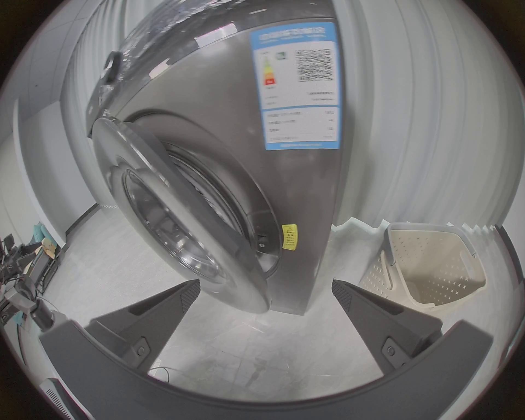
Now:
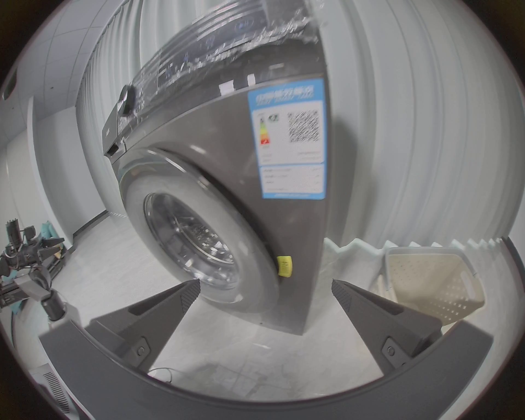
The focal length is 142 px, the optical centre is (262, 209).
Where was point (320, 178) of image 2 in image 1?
[333, 123]
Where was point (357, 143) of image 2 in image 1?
[355, 119]
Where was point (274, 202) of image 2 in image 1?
[278, 155]
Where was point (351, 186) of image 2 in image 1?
[348, 162]
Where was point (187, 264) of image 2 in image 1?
[177, 246]
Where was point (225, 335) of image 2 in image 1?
[224, 319]
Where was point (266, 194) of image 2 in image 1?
[270, 145]
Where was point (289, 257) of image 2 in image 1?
[294, 226]
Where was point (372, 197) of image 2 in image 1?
[369, 175]
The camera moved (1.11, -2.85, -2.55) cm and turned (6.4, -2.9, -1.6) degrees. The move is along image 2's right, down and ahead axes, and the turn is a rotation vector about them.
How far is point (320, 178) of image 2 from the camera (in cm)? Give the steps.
In image 1: (333, 123)
Lens distortion: too large to triangulate
Estimated depth ≈ 12.9 cm
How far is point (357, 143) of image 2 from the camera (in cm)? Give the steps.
In image 1: (355, 119)
Lens distortion: too large to triangulate
Estimated depth ≈ 50.2 cm
